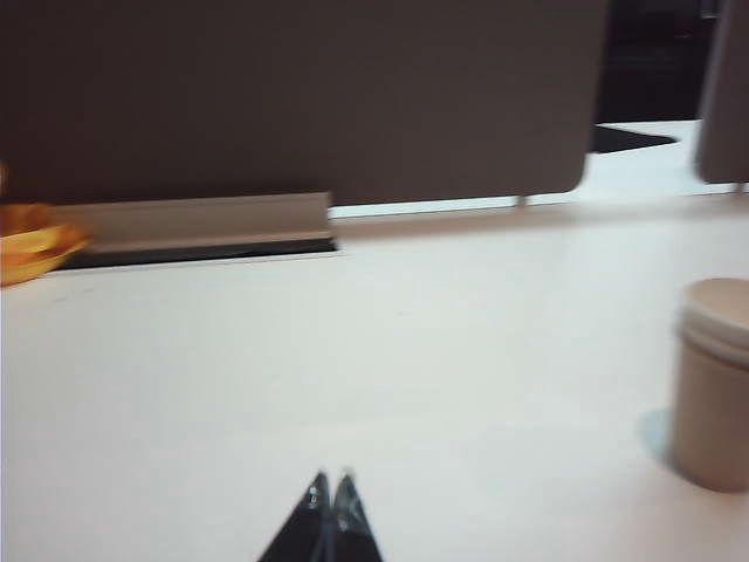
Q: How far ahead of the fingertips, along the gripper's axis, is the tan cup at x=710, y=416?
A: 17 cm
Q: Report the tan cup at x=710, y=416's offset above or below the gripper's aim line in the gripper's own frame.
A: Down 14 cm
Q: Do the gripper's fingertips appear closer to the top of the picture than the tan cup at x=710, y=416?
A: No
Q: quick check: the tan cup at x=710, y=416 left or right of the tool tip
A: Right
